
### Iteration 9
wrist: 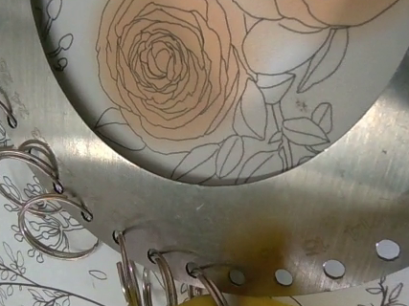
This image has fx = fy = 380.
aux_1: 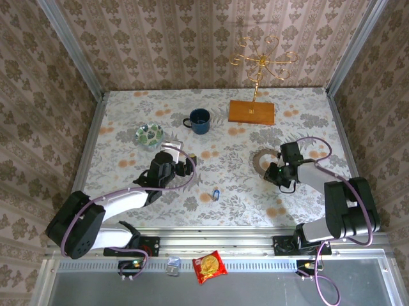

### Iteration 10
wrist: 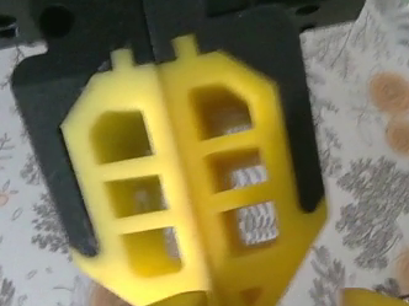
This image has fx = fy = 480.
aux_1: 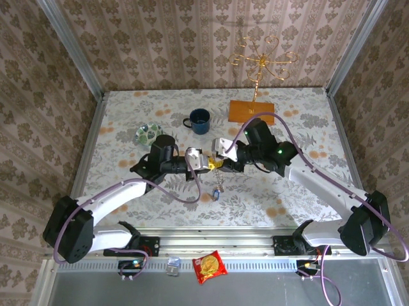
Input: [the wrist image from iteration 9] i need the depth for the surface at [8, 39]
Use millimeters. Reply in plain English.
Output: 105 mm or so.
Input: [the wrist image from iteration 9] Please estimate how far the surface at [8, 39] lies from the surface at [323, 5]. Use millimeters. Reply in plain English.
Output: It's about 84 mm.
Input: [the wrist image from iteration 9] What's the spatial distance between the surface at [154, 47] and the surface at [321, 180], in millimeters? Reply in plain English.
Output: It comes to 46 mm.
